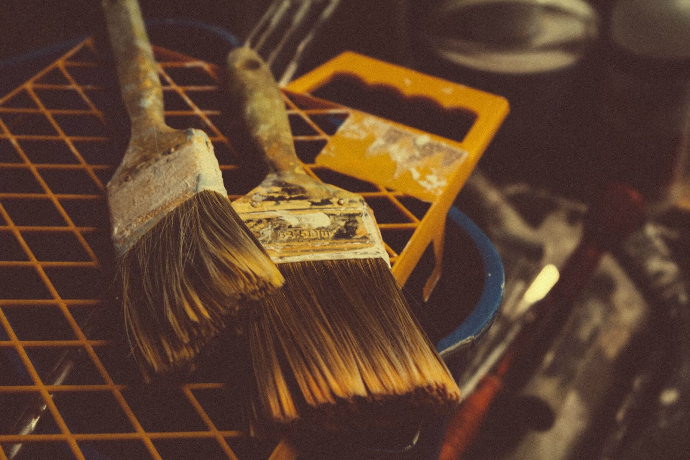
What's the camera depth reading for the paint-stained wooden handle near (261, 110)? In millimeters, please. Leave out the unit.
510
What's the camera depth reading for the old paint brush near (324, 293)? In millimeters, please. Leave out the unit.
417
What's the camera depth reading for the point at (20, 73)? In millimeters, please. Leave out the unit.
615
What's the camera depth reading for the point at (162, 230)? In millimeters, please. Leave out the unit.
421
